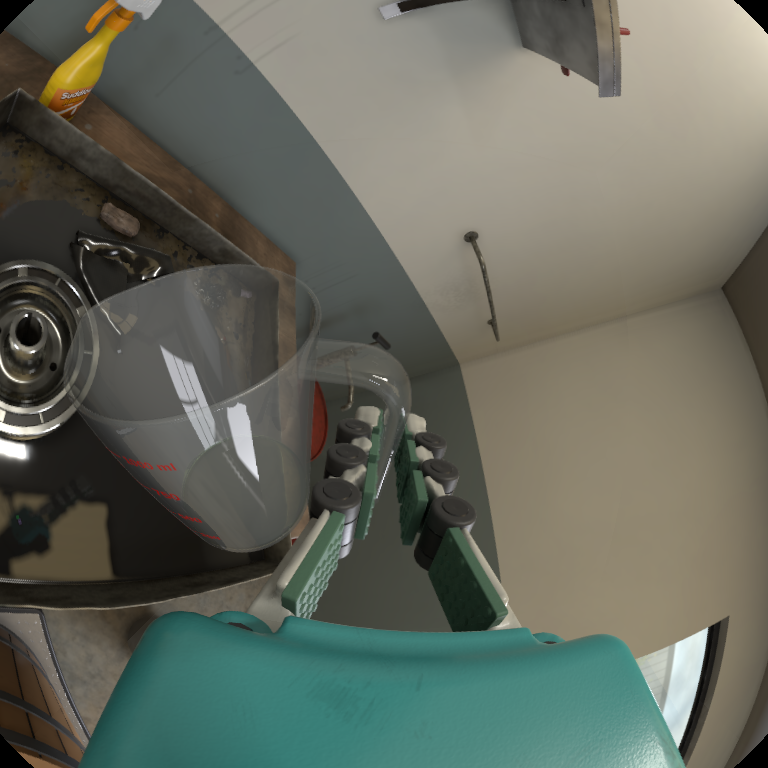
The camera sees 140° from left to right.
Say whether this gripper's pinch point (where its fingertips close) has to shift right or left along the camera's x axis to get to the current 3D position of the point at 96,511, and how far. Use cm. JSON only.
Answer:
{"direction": "left", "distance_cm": 27.7}

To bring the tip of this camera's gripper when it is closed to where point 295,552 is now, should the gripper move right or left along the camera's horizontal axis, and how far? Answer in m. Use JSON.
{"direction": "left", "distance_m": 0.024}

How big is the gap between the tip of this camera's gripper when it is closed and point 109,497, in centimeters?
29.2

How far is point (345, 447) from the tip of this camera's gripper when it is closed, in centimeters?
3.8

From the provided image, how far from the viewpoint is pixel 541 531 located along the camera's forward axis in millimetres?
1161

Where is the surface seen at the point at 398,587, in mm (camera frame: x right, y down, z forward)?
(72, 1015, 1335)

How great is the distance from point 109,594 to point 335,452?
0.923ft

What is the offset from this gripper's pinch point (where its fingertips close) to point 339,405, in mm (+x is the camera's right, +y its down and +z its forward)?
(-252, 92, 1601)

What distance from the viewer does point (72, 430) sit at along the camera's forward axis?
0.626 feet

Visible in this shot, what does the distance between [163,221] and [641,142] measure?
96.6cm

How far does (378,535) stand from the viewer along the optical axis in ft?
4.78

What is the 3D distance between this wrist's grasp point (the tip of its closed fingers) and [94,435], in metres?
0.30

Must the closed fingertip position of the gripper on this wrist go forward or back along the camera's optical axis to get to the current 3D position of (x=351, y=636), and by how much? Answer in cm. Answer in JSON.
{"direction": "back", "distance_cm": 11.0}

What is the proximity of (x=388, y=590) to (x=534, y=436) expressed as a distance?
1044 mm

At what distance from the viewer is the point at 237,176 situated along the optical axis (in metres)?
0.46

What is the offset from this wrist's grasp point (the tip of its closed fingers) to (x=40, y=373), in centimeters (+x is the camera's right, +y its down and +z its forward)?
(-31.0, -3.9, 1.1)

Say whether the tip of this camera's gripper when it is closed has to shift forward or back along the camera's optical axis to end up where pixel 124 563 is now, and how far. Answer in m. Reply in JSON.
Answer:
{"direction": "forward", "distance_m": 0.050}

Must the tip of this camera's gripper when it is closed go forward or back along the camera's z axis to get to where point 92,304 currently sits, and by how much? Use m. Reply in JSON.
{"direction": "forward", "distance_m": 0.082}

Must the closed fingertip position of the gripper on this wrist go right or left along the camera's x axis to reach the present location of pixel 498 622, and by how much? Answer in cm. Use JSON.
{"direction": "right", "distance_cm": 2.4}

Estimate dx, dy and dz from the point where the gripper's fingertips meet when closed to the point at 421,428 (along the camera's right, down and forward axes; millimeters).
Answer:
(16, -8, 0)
